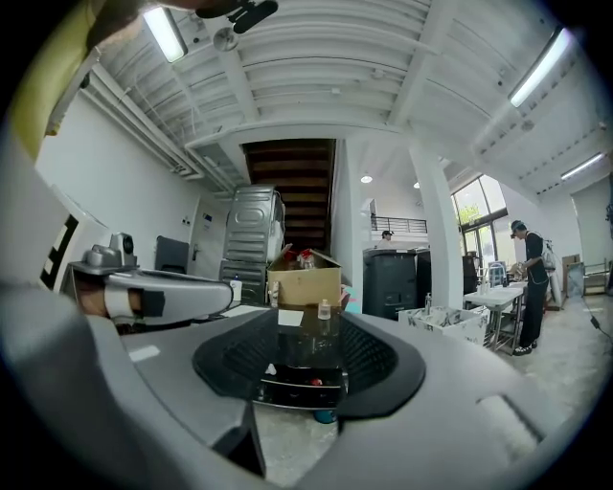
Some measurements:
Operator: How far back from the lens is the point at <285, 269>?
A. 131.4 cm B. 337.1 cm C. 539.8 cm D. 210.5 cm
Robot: A
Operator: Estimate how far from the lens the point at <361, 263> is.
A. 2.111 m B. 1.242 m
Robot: B
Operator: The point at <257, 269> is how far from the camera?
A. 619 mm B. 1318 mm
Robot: B
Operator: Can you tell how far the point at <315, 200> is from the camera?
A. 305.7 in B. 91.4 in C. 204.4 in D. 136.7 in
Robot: B
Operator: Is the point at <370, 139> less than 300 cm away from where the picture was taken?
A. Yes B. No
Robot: A
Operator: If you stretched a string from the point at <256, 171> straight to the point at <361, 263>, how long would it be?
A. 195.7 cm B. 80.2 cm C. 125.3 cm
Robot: A
